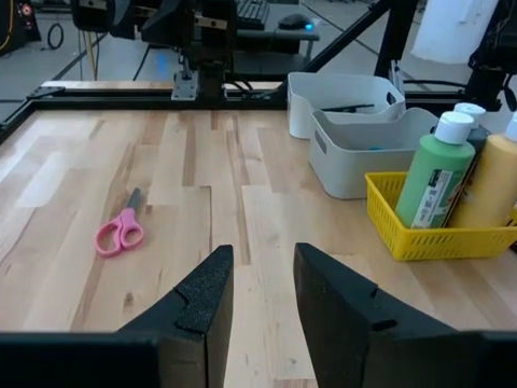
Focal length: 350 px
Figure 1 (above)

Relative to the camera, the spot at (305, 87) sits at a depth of 70.5 cm.
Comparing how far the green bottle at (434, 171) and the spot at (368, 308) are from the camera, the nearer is the spot at (368, 308).
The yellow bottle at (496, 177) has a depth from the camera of 36.3 cm.
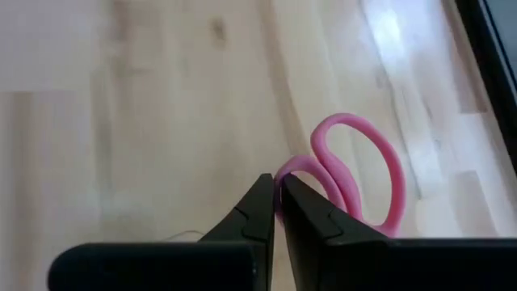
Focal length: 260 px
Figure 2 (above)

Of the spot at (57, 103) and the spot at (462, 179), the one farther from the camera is the spot at (462, 179).
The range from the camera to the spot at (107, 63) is 17.6 cm.
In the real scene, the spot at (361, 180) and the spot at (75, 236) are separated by 20.7 cm, point to point.
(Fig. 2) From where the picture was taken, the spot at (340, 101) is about 23.3 cm away.
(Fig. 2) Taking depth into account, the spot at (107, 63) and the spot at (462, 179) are 33.5 cm apart.
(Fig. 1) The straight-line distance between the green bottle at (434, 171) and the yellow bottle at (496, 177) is 7.0 cm.
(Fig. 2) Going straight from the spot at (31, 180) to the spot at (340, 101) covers 22.9 cm.
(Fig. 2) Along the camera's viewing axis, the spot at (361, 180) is 22.1 cm out.
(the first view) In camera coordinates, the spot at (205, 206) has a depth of 47.3 cm.
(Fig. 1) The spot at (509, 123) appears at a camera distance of 35.4 cm.
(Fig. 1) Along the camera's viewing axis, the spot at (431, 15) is 358.6 cm out.
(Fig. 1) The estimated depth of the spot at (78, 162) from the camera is 54.3 cm.
